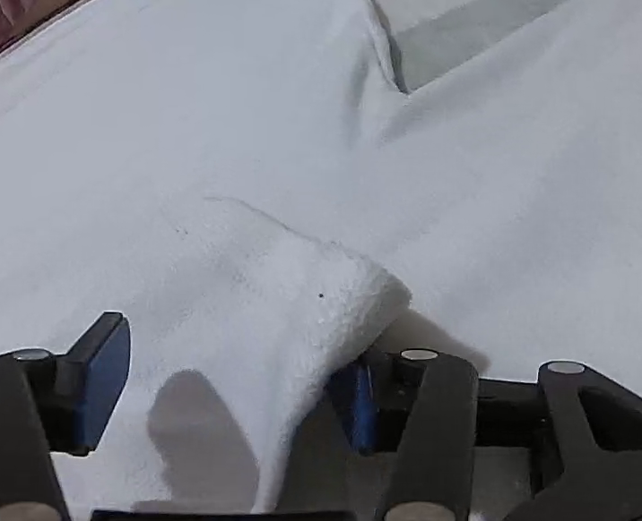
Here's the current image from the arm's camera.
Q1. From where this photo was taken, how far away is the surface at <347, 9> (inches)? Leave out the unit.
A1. 12.6

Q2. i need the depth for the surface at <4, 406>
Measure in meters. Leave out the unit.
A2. 0.078

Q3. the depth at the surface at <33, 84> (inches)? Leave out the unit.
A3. 19.3

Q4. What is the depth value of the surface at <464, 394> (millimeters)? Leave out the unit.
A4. 90

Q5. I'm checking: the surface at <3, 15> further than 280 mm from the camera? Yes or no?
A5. yes

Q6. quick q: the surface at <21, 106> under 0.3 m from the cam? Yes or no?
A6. no

